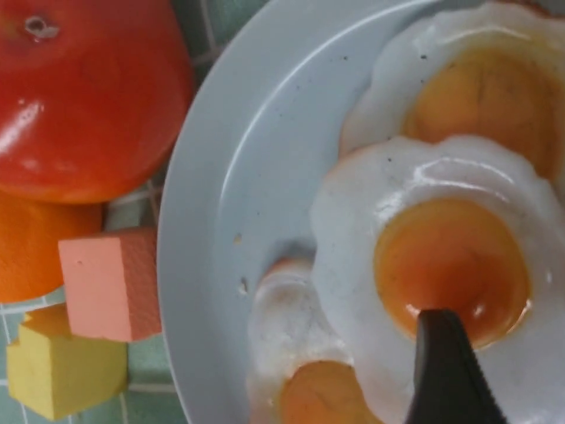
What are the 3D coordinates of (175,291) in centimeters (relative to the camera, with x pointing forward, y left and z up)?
(19.0, 3.7, -2.8)

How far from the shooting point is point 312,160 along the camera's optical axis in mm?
162

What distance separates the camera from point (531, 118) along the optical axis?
0.114m

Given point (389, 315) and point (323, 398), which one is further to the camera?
point (323, 398)

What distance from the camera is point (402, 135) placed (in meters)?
0.131

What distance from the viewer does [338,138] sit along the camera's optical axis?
0.147m

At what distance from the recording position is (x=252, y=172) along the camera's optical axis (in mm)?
175

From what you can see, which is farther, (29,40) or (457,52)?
(29,40)

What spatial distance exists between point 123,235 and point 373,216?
0.096m

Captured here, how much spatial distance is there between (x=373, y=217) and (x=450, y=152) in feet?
0.078

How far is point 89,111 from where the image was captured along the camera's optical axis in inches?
6.04

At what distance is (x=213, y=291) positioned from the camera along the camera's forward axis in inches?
7.47

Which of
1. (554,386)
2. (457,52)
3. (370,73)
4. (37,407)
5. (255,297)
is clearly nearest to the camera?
(554,386)

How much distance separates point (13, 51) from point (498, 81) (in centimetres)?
12.3

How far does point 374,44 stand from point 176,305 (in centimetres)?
11.0

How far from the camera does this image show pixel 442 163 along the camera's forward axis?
0.114 meters

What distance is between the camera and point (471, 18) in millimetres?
123

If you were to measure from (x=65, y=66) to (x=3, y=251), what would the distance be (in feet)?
0.271

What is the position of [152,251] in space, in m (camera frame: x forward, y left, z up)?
(0.191, 0.045, -0.014)

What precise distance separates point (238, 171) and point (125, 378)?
12.0 centimetres

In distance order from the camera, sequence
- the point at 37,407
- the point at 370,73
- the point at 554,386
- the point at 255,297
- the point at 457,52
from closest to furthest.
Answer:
the point at 554,386
the point at 457,52
the point at 370,73
the point at 255,297
the point at 37,407

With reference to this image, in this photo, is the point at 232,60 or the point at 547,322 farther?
the point at 232,60

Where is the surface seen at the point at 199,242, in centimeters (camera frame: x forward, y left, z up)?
(18.7, 2.9, -1.1)
